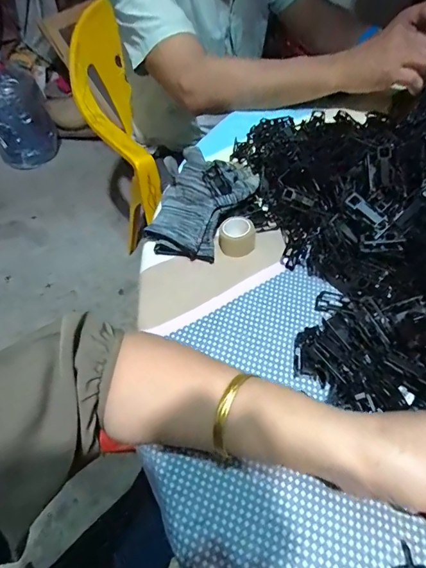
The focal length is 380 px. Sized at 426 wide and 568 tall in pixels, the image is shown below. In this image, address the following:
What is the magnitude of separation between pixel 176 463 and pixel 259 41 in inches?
38.06

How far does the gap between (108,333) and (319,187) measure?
0.260 metres

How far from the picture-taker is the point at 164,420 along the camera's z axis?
251mm

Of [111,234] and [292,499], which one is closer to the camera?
[292,499]

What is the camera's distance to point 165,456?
0.920 feet

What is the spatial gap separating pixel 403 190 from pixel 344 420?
0.238m

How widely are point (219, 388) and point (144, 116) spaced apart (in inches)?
39.89

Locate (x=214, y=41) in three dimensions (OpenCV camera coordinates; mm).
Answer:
(3, -514, 796)

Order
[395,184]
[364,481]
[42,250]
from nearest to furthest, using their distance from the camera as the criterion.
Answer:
[364,481], [395,184], [42,250]

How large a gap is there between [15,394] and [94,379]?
0.159 ft

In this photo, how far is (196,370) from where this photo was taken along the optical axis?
261 mm

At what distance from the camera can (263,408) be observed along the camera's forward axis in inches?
9.04

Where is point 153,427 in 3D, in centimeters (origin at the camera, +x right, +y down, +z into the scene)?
(-4.0, 9.8, 25.5)

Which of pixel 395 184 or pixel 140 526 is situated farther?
pixel 140 526

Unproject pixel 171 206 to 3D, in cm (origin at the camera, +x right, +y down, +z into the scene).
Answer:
(-4.7, -8.7, 42.5)

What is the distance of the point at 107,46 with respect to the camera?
1.100 metres

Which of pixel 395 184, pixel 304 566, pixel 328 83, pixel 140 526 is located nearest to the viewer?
pixel 304 566

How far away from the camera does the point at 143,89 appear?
0.951 m

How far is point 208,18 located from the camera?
30.25 inches

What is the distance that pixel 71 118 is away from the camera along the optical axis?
2120 mm

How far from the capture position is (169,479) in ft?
0.890

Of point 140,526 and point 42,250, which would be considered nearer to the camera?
point 140,526

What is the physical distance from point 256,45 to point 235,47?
80 millimetres
